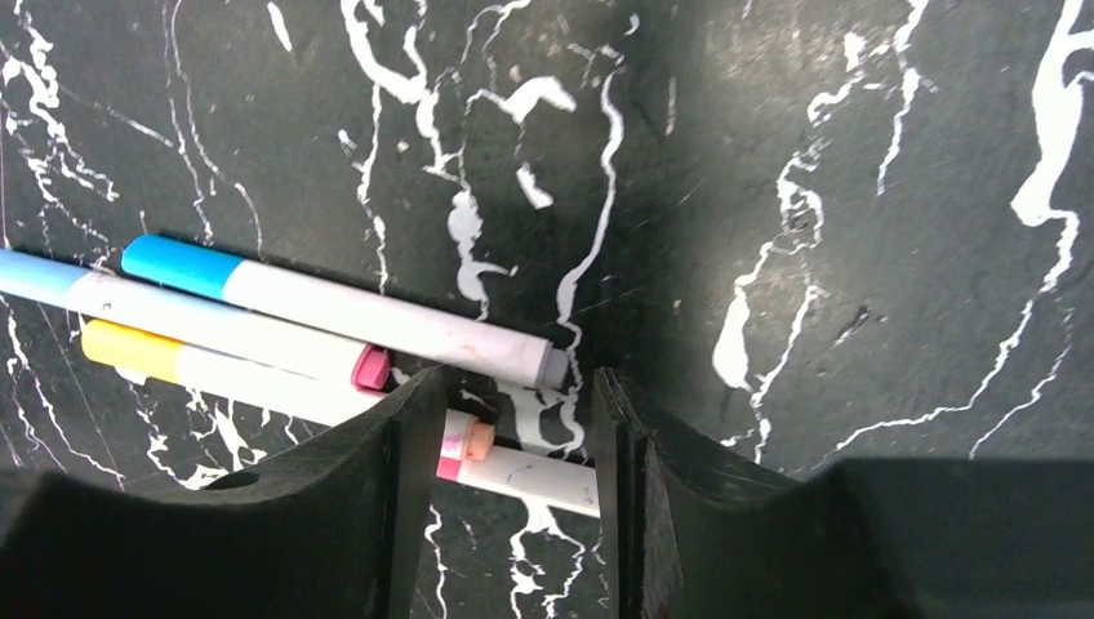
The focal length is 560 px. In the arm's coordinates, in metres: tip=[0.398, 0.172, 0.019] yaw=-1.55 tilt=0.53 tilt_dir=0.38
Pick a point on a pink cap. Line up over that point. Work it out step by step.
Pink cap: at (374, 361)
Going straight down, the gripper lands at: (516, 379)
Error right in the image ≈ -0.039 m
Error up in the image ≈ 0.003 m
Image right, in the arm's axes = (cos(yaw), sin(yaw)) = (cos(-1.55), sin(-1.55)) = (0.021, -1.000)
Image up, in the arm's axes = (-sin(yaw), cos(yaw)) = (1.000, 0.021)
Move = error right * image right + error up * image up = -0.039 * (0.021, -1.000) + 0.003 * (1.000, 0.021) = (0.002, 0.039) m
Goal = tip + move = (0.398, 0.172) + (0.002, 0.039) = (0.400, 0.211) m
Length of the move = sqrt(0.002^2 + 0.039^2) = 0.039 m
Lined up to begin with (within 0.02 m)? 0.039 >= 0.02, so no
